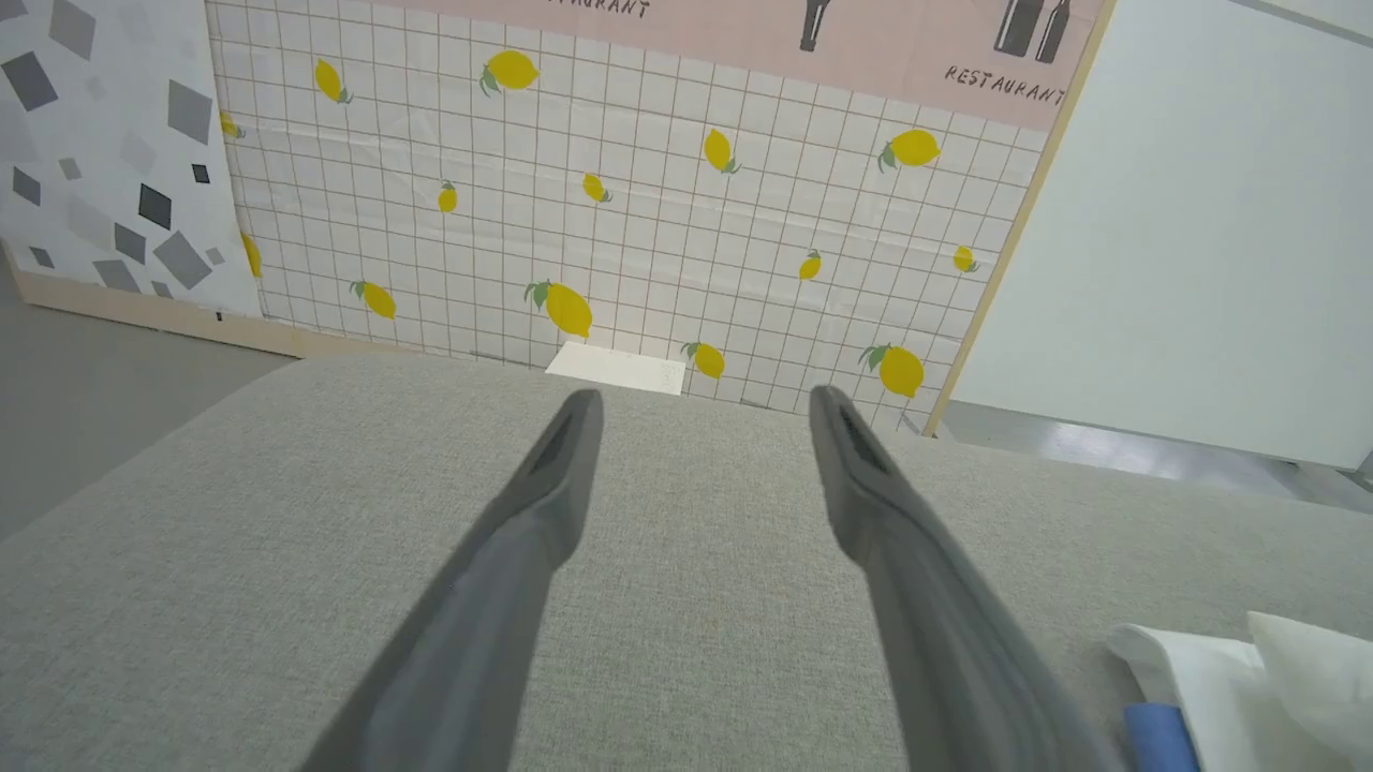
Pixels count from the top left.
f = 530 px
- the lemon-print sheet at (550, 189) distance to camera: 31.9 inches
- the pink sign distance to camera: 27.2 inches
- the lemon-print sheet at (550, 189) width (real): 17.7 inches
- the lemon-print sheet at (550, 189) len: 47.7 inches
